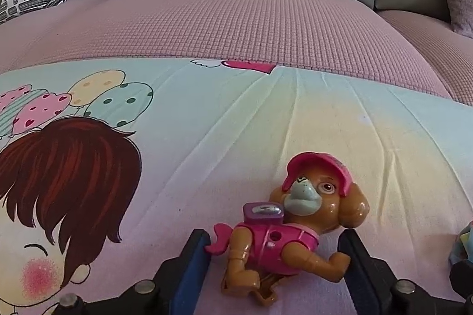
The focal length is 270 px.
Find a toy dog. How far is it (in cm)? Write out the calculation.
Location: (271, 247)
Opposite edges: (260, 202), (328, 280)
Span in pixels = sqrt((328 - 260)^2 + (280 - 202)^2) = 103 px
Real span ≈ 4.2 cm
Depth = focal length * real span / span in pixels = 270 * 4.2 / 103 = 11.0 cm
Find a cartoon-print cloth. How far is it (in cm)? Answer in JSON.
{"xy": [137, 152], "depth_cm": 15.5}
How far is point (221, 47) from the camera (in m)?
0.291
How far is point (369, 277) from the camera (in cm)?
8.3
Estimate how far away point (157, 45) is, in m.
0.290
